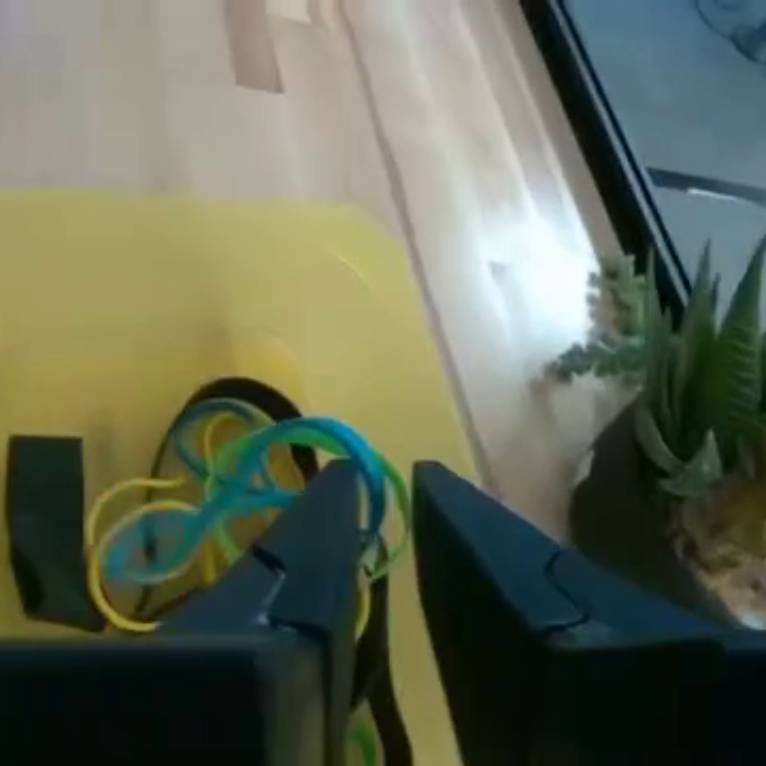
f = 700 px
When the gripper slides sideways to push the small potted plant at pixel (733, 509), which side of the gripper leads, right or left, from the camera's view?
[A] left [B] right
B
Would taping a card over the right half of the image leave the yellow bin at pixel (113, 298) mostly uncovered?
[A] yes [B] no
A
